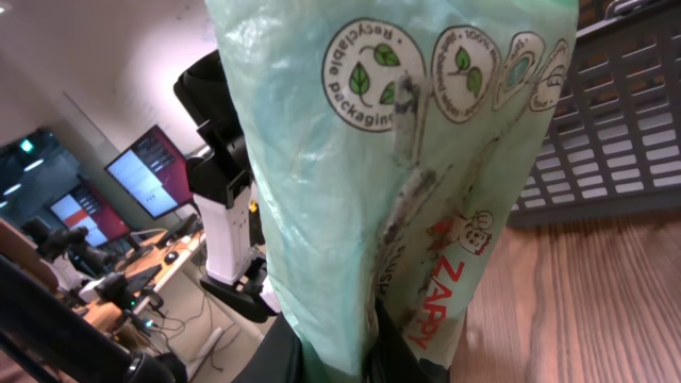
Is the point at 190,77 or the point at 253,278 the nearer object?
the point at 190,77

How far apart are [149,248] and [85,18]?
82.81 inches

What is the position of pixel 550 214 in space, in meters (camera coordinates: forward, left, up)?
(0.503, -0.314, -0.035)

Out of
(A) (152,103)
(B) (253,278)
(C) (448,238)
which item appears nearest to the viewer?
(C) (448,238)

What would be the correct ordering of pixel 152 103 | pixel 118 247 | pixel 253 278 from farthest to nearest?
pixel 152 103 > pixel 118 247 > pixel 253 278

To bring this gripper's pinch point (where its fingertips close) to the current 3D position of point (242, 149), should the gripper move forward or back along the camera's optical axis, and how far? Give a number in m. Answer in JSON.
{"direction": "forward", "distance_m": 0.274}

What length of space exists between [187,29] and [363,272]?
3022mm

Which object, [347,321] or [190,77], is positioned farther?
[190,77]

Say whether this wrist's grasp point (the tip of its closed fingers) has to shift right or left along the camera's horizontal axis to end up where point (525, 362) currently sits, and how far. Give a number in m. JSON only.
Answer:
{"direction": "right", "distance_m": 0.213}

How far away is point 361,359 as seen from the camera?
69 millimetres

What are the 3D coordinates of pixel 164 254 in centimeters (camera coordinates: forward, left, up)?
(157.2, 79.1, -29.4)

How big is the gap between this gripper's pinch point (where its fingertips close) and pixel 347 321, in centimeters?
3.1

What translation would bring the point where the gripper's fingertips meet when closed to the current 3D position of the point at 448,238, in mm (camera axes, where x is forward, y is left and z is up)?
(11, -34, 20)

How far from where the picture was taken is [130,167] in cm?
158.7

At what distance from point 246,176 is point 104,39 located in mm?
3130

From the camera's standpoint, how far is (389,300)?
0.102m

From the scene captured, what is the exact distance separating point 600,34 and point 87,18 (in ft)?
11.254

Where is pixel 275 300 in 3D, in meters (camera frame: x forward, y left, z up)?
(0.511, 0.092, -0.163)

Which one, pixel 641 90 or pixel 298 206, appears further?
pixel 641 90

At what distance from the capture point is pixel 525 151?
10.0 centimetres

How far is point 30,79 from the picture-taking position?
298.1 cm

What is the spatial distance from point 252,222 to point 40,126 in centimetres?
390.3

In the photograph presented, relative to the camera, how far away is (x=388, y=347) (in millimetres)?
69

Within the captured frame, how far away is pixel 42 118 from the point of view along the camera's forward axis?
10.531ft

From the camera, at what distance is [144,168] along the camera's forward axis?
156.6 cm

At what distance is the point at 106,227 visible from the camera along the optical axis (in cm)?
184.3

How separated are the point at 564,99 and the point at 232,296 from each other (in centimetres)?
51.1
